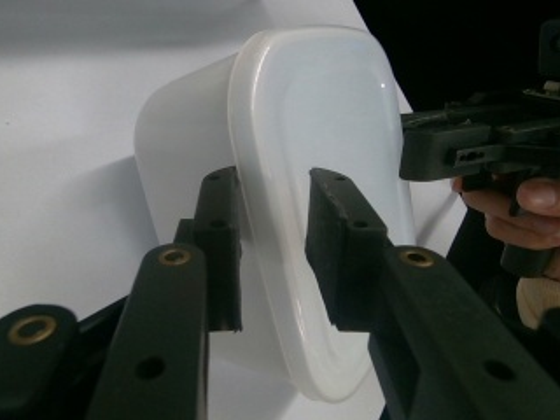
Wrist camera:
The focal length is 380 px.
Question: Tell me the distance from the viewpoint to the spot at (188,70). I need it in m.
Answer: 0.217 metres

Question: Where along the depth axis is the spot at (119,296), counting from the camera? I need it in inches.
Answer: 5.6 inches

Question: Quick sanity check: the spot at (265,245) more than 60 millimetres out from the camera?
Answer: yes

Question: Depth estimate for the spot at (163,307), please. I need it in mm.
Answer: 60 millimetres

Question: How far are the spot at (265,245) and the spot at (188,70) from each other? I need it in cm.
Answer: 14.9 centimetres

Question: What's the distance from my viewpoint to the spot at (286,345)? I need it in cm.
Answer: 11.4 centimetres

